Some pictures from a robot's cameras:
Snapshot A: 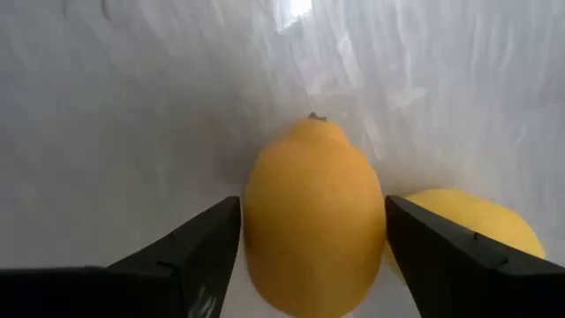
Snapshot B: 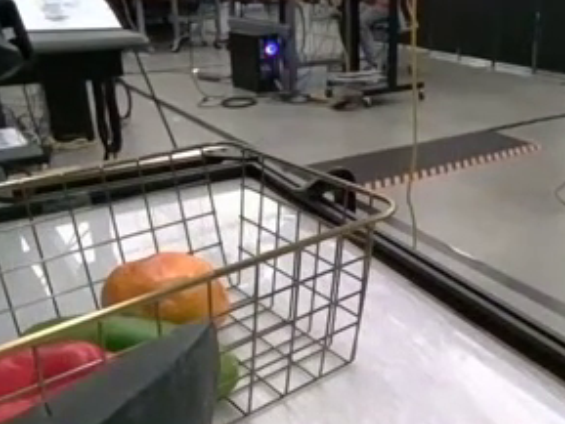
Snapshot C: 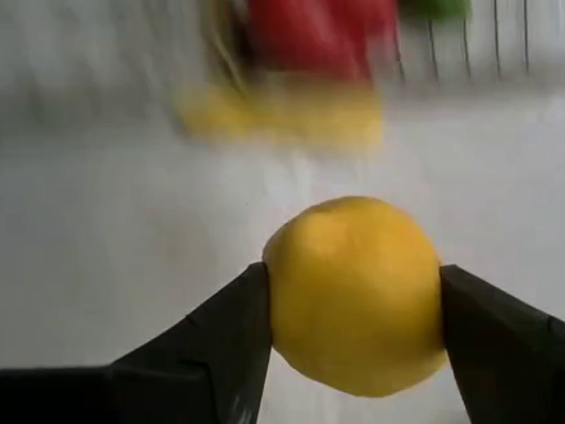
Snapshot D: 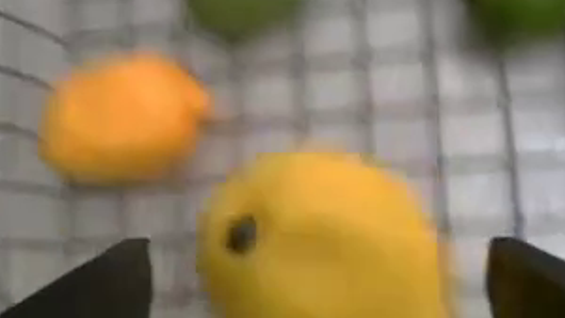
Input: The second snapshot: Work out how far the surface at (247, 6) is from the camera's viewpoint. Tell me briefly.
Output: Close to 526.6 cm.
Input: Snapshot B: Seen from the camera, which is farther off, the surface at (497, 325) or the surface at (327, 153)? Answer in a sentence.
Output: The surface at (327, 153) is more distant.
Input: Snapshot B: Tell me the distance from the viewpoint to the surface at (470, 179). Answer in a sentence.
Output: It's about 318.5 cm away.
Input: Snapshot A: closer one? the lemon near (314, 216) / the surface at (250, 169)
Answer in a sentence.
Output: The lemon near (314, 216) is in front.
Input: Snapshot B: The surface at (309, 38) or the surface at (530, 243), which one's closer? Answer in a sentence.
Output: It's the surface at (530, 243).
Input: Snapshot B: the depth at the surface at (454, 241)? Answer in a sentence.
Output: It's roughly 249.0 cm from the lens.
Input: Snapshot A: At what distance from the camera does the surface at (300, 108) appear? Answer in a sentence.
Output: It's roughly 11.7 cm from the lens.
